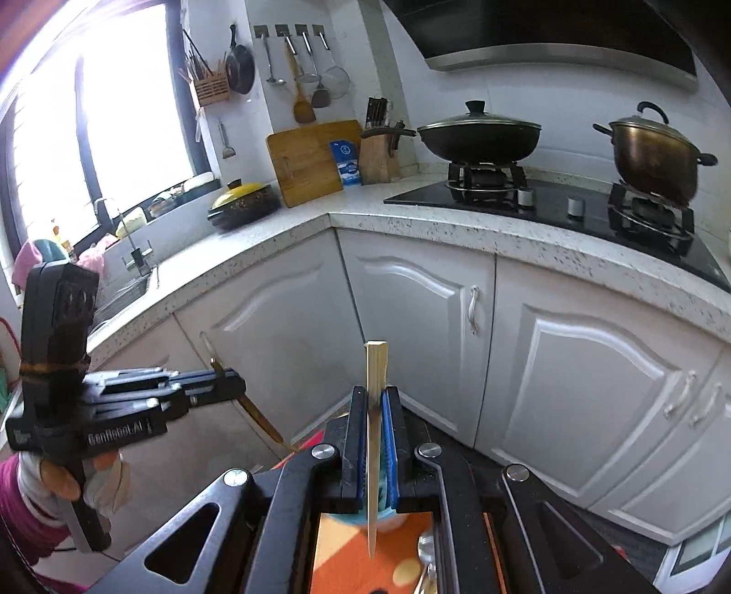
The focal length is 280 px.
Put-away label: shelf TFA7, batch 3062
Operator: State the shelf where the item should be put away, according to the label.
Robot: The item should go on shelf TFA7.
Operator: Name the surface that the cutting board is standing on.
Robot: The speckled counter
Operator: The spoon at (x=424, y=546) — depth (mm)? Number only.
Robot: 264
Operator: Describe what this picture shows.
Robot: A wrist or gripper camera looks out over a kitchen corner with white cabinets, a speckled counter and pans on a gas stove, while the gripper's jaws hold a pale wooden stick and another gripper is held at the left.
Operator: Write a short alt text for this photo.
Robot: Two grippers at work in a bright kitchen with white cabinets.
